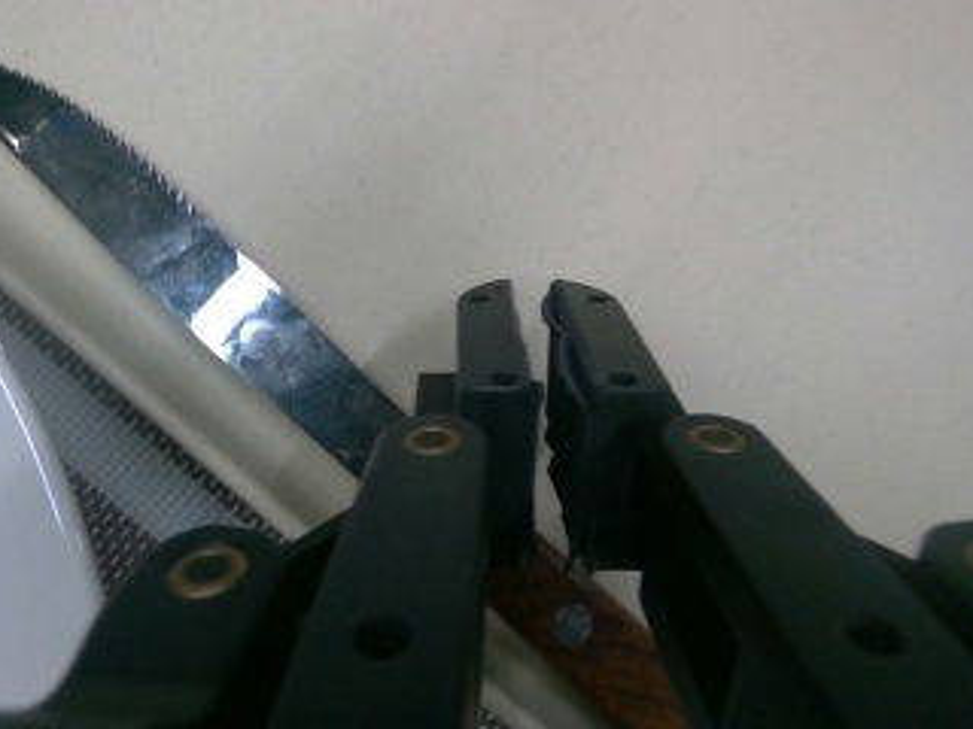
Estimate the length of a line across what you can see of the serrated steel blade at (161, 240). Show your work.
True size ≈ 1.5 cm
Opposite edges: (132, 272), (193, 208)
Size in pixels = √((193 − 132)² + (272 − 208)²) = 88 px
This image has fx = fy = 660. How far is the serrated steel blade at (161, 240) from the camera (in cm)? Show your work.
Distance = focal length × true size ÷ size in pixels = 660 × 1.5 ÷ 88 = 11.2 cm
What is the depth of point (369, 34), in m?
0.123
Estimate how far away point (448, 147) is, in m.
0.121
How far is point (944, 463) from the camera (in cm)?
12.1
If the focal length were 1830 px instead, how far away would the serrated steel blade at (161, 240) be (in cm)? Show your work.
Distance = focal length × true size ÷ size in pixels = 1830 × 1.5 ÷ 88 = 31.2 cm
